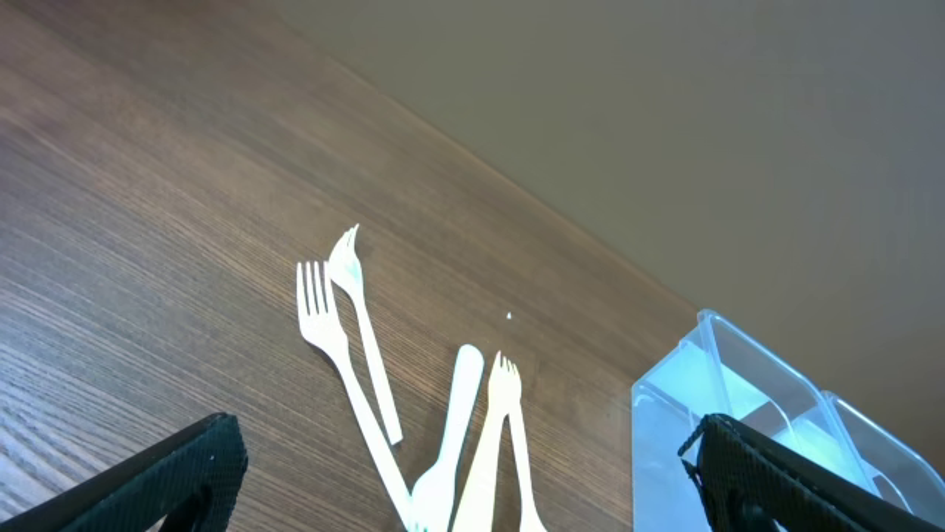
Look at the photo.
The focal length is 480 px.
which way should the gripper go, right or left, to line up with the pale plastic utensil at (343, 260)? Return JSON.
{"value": "left"}
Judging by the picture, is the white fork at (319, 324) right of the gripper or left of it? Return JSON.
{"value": "left"}
